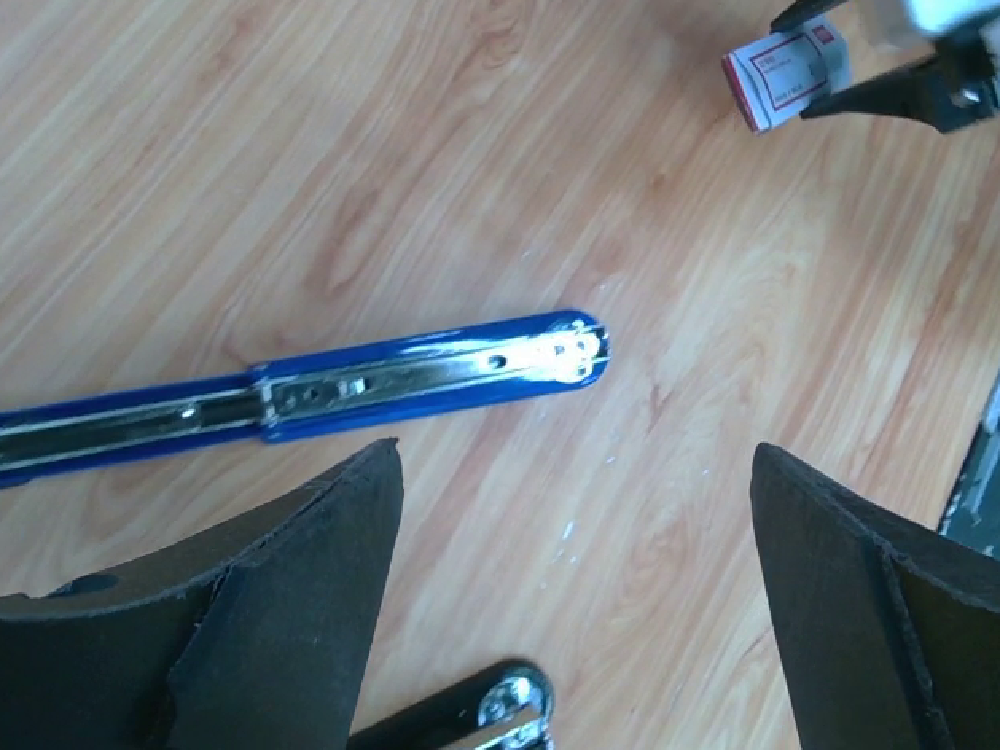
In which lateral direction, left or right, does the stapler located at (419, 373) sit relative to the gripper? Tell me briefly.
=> Hmm, left.
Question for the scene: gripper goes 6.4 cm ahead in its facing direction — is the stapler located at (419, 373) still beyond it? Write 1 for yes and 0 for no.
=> 1
